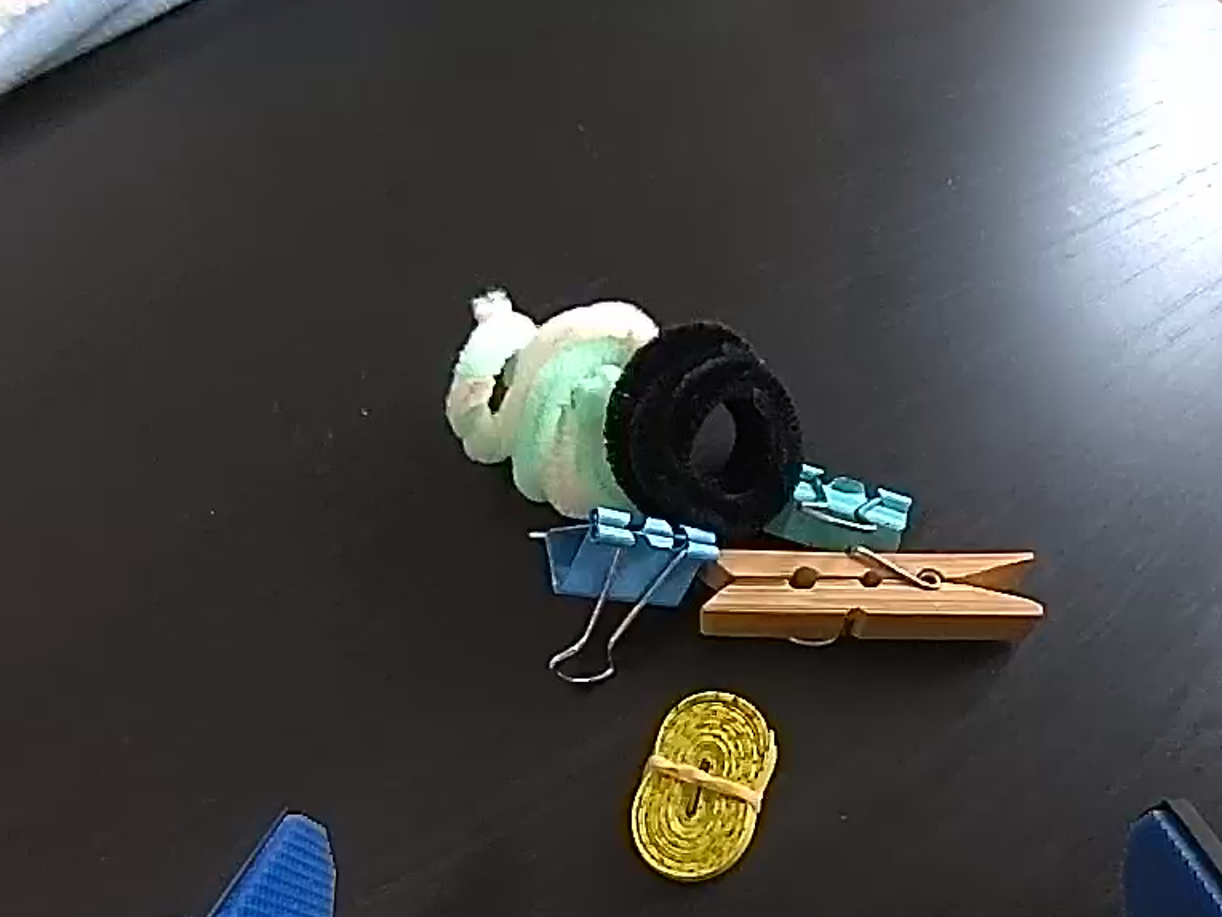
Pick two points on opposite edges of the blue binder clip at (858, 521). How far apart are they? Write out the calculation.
Physical size ~ 2.1 cm
Opposite edges: (790, 501), (902, 534)
Apparent size = sqrt((902 - 790)**2 + (534 - 501)**2) = 117 px
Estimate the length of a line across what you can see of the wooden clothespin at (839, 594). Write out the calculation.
Physical size ~ 5.4 cm
Opposite edges: (709, 596), (1014, 593)
Apparent size = sqrt((1014 - 709)**2 + (596 - 593)**2) = 305 px
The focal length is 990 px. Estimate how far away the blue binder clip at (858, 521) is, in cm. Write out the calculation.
Depth = focal length * physical size / apparent size = 990 * 2.1 / 117 = 17.8 cm
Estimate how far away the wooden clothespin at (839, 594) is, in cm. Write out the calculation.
Depth = focal length * physical size / apparent size = 990 * 5.4 / 305 = 17.5 cm
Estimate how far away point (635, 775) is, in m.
0.17
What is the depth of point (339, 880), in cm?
15.3
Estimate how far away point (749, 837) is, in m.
0.15
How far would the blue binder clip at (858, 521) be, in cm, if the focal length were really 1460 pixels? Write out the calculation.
Depth = focal length * physical size / apparent size = 1460 * 2.1 / 117 = 26.2 cm
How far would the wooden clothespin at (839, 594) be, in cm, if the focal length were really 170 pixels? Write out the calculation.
Depth = focal length * physical size / apparent size = 170 * 5.4 / 305 = 3.0 cm
